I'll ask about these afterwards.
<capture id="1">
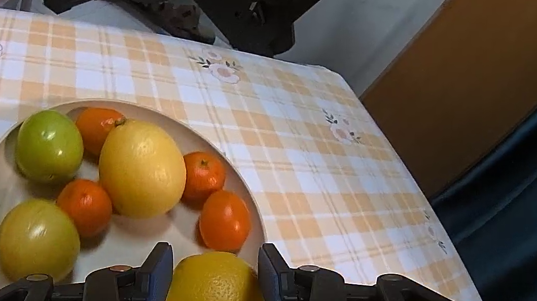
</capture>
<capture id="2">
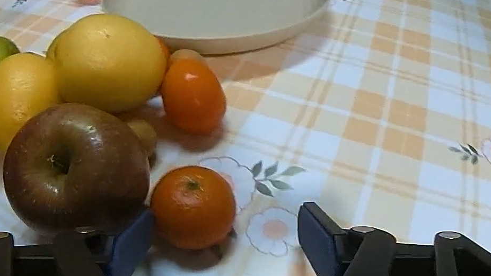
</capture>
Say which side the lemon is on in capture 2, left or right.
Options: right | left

left

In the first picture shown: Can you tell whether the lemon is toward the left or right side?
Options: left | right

left

